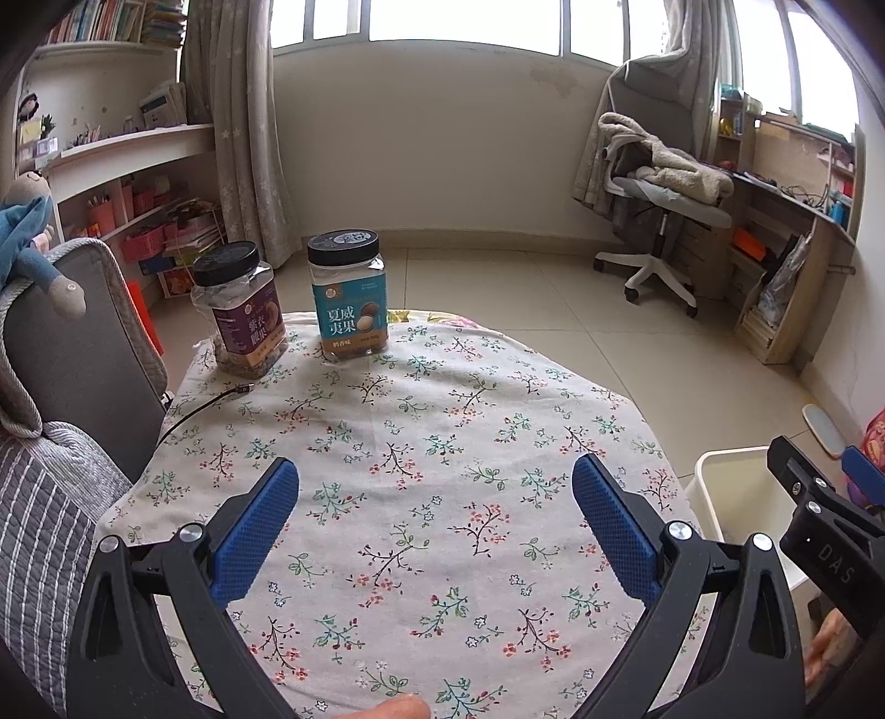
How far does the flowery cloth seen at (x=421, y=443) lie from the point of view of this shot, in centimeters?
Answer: About 36.0 centimeters.
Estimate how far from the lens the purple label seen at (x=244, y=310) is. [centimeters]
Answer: Looks like 36.8 centimeters.
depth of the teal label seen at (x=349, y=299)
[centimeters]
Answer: The depth is 41.1 centimeters.
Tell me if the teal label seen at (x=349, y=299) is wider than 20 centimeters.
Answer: no
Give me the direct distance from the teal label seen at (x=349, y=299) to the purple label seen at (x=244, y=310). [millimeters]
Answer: Estimated: 135 millimeters.
